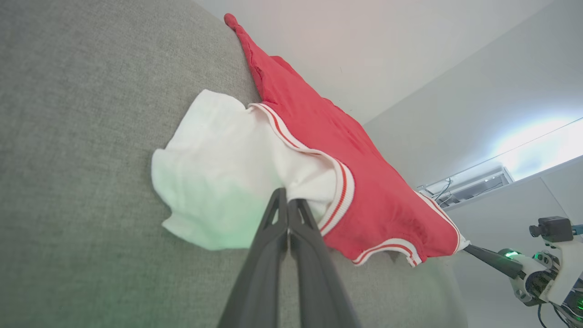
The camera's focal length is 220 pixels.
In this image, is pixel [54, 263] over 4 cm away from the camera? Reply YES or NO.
YES
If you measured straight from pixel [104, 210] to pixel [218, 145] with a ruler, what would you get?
7.4 cm
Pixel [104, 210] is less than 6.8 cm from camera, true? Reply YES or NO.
NO
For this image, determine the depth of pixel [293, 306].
16.2 cm
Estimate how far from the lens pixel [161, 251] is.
11.8 cm
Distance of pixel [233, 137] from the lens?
15.9 cm
